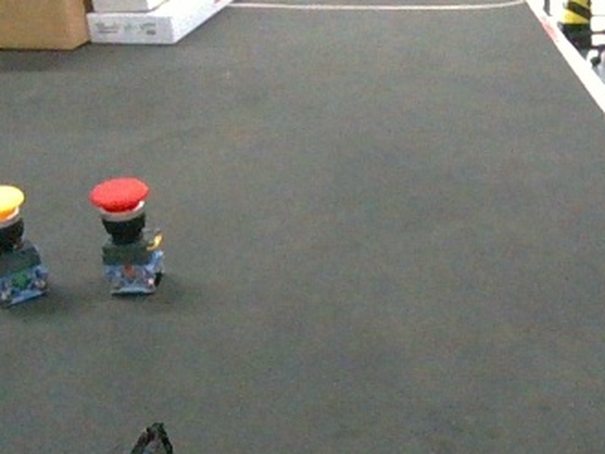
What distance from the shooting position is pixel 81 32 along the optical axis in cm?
122.5

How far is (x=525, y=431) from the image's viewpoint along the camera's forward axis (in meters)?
0.395

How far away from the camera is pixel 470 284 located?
543 millimetres

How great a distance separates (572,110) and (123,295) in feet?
2.009

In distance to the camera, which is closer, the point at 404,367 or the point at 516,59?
the point at 404,367

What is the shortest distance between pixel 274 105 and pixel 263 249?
383mm

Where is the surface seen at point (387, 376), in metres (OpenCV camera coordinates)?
(0.052, 0.093, 0.447)

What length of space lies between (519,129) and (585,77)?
0.790 feet

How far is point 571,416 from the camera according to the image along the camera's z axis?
1.318ft

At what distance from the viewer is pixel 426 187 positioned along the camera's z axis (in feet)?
2.334

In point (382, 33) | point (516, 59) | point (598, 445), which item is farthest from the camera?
point (382, 33)

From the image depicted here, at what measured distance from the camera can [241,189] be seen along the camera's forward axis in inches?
28.41

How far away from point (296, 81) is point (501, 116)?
0.295 m

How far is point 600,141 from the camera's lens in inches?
31.57

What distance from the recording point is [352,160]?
2.550 ft

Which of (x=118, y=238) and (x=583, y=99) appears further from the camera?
(x=583, y=99)

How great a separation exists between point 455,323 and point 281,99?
54.1 centimetres

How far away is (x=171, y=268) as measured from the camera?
0.580 m

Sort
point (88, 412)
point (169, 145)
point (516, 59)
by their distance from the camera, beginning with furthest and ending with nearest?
1. point (516, 59)
2. point (169, 145)
3. point (88, 412)

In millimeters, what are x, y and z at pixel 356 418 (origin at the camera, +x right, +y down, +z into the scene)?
(31, 110, 415)

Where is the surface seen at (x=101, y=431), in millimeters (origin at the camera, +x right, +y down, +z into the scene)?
(-112, 115, 421)

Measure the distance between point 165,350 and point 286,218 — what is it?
0.678ft

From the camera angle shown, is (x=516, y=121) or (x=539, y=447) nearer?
(x=539, y=447)
